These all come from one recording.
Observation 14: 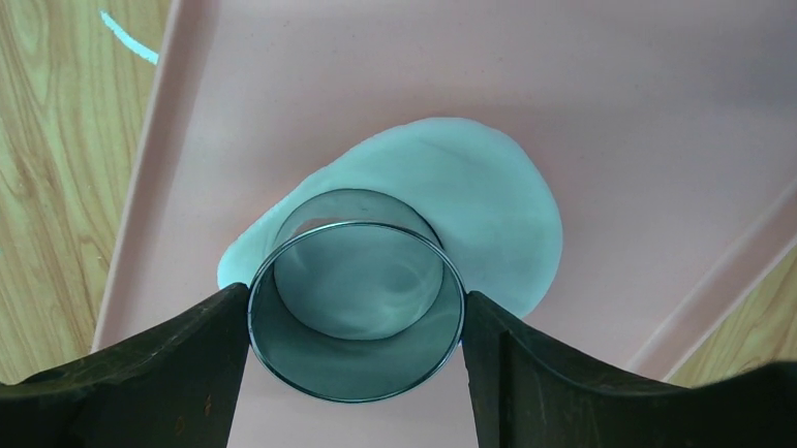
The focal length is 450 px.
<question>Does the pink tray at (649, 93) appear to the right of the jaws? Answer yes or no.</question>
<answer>Yes.</answer>
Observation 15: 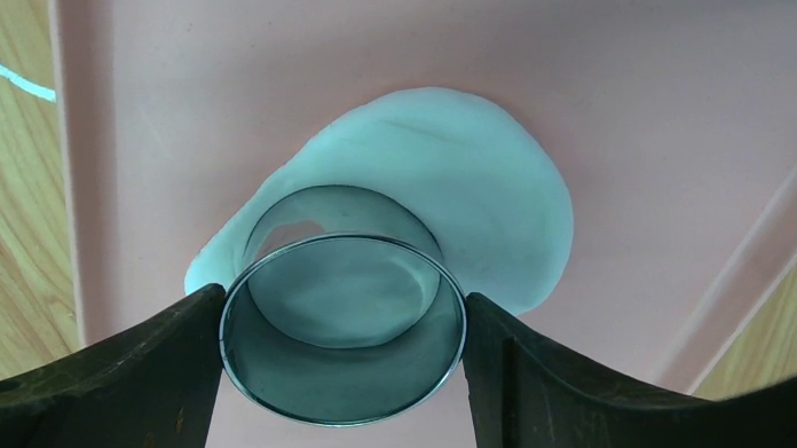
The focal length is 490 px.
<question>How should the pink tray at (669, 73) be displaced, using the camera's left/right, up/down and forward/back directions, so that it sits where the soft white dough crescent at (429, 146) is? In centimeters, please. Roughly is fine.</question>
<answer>Left: 7 cm; down: 2 cm; forward: 1 cm.</answer>
